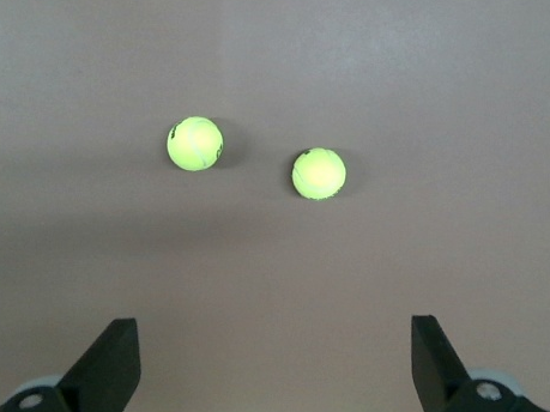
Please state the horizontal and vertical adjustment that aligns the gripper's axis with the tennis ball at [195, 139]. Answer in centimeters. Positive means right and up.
(-11.6, 3.5)
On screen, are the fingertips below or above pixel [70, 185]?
below
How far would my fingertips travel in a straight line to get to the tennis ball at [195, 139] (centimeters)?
41.0
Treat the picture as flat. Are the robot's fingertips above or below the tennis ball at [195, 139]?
below
